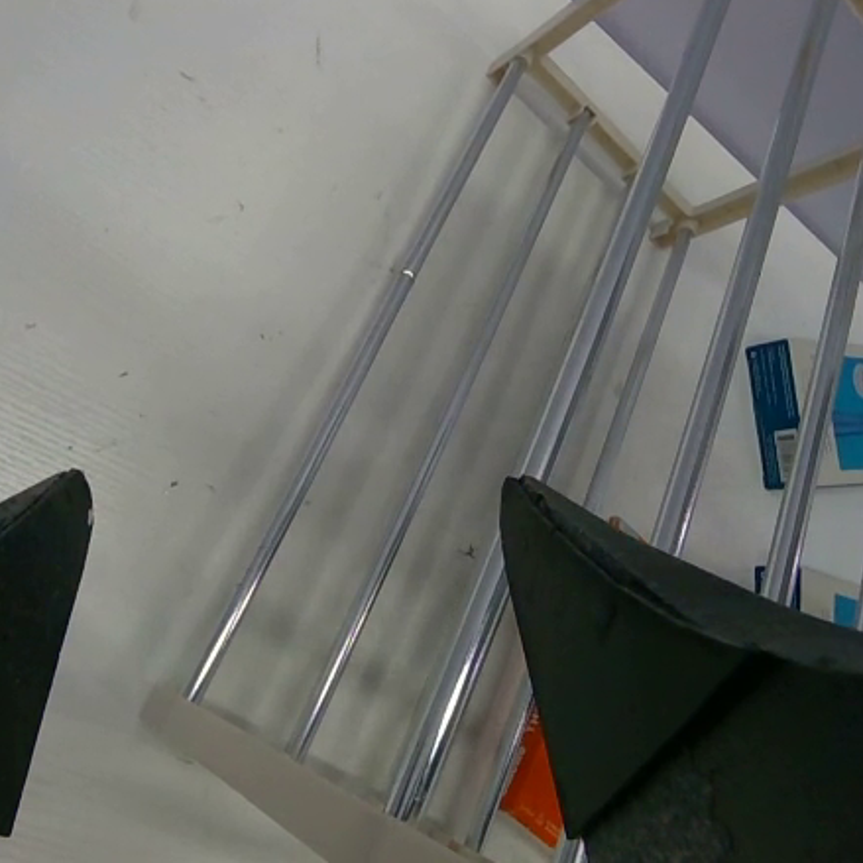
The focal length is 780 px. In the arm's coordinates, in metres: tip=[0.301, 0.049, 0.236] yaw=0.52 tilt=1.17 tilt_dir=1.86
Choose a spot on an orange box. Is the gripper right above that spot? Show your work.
Orange box: at (531, 803)
Where the gripper would land: (74, 537)
Offset right in the image ≈ 0.248 m
Offset up in the image ≈ -0.133 m
Image right, in the arm's axes = (cos(yaw), sin(yaw)) = (cos(0.52), sin(0.52)) = (0.868, 0.497)
Image up, in the arm's axes = (-sin(yaw), cos(yaw)) = (-0.497, 0.868)
Move = offset right × image right + offset up × image up = 0.248 × (0.868, 0.497) + (-0.133) × (-0.497, 0.868) = (0.281, 0.008) m
Goal = tip + move = (0.301, 0.049) + (0.281, 0.008) = (0.582, 0.057) m
Distance to move = √(0.281² + 0.008²) = 0.281 m
Lined up (within 0.02 m)? 0.281 ≥ 0.02, so no
